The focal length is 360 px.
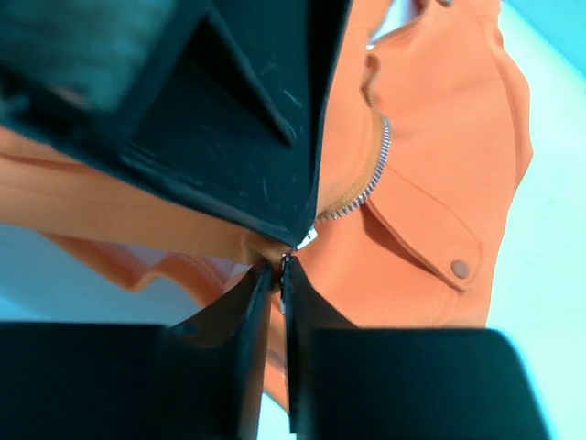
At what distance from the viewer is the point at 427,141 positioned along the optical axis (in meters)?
0.35

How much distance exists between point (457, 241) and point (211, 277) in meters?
0.20

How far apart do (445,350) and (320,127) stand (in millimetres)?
72

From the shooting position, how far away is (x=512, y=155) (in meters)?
0.37

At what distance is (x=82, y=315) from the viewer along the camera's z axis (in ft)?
0.75

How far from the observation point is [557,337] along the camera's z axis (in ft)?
1.32

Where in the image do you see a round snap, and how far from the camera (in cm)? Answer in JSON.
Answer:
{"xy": [461, 268], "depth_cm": 28.6}

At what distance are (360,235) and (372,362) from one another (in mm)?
257

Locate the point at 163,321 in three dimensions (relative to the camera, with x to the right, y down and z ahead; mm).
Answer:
(-90, 66, 246)

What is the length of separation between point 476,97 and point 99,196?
1.299 feet

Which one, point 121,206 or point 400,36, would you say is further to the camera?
point 400,36

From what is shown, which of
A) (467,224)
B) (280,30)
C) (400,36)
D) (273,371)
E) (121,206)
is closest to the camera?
(280,30)

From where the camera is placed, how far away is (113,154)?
0.04m

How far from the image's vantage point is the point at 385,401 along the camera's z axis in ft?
0.10

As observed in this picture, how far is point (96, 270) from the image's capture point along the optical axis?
0.765 ft

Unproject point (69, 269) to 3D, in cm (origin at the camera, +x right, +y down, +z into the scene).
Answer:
(-14.6, 2.9, 23.2)

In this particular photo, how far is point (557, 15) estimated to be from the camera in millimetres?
549

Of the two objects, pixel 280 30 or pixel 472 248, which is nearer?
pixel 280 30
